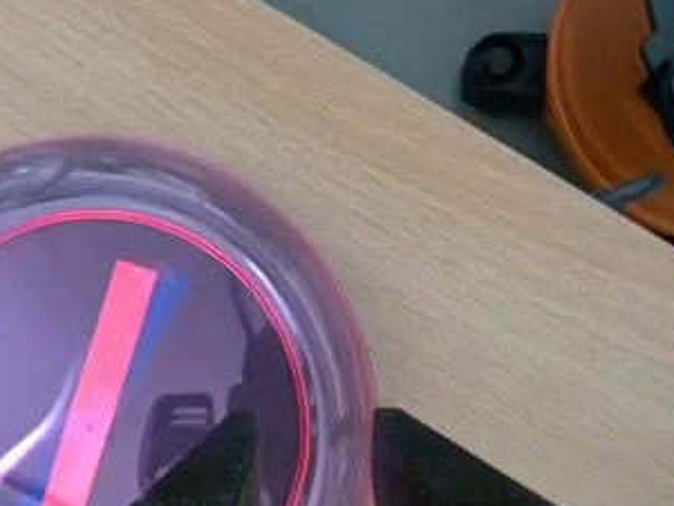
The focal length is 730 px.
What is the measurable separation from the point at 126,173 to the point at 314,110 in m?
0.058

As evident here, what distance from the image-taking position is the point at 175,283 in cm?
20.2

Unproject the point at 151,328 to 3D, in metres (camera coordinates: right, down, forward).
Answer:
(-0.053, 0.021, 0.201)

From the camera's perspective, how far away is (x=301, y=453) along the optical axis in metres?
0.195

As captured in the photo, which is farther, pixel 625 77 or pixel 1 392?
pixel 625 77

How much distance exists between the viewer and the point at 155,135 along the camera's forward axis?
0.704 ft

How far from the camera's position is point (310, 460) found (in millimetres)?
195

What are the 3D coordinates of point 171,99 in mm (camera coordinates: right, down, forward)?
(-50, -45, 216)

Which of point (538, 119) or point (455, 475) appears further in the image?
point (538, 119)

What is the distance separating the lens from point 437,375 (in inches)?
8.26

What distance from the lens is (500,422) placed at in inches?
8.22

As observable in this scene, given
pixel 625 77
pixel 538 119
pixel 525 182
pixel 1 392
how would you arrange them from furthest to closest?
pixel 538 119, pixel 625 77, pixel 525 182, pixel 1 392

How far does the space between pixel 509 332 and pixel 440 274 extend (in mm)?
26

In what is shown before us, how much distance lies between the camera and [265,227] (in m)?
0.201

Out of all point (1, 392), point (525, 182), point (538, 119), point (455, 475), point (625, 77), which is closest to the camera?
point (455, 475)

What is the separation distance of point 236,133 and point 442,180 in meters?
0.062

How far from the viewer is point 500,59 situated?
1.258 m

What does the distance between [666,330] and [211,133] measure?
0.142 m

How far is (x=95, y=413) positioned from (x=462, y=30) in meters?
1.216

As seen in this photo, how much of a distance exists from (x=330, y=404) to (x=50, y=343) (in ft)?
0.268

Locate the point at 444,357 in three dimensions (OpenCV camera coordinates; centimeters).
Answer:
(3.0, 3.0, 21.0)

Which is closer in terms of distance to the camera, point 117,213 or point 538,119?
point 117,213

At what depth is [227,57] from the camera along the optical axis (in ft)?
0.719
